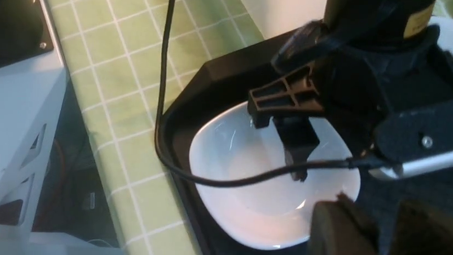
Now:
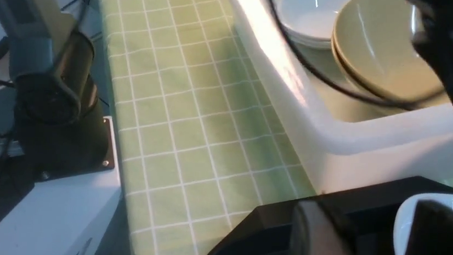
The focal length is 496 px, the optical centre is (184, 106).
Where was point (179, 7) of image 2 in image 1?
out of view
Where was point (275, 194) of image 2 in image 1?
[223, 47]
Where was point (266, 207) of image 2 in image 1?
[215, 61]
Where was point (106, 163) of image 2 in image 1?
[43, 45]
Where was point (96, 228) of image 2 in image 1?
[48, 113]
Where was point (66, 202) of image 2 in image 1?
[10, 92]
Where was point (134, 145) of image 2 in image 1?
[70, 20]
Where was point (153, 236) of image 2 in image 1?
[105, 110]
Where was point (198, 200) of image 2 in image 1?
[146, 67]
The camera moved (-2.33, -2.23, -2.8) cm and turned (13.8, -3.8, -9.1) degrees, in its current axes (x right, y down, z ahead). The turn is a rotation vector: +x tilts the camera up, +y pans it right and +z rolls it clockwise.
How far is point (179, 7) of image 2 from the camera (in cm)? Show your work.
Same point in image 1: out of view, so can't triangulate
Depth by eye ≈ 77.8 cm
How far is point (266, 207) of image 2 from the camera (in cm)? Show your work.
Same point in image 1: (215, 61)
Lens distortion: small
Corrected for the turn = (215, 61) rotated by (-13.8, 3.8, 9.1) degrees = (246, 189)
Shift in x = 246 - 266 = -20 px
Pixels from centre = 246 - 184 = 62 px
Depth = (focal length * move right - pixels from centre * move ahead) / shift = (496 * (-2.33) - 62 * (-2.8)) / (-20) = (-1155.68 - (-173.6)) / (-20) = -982.08 / (-20) = 49.1 cm
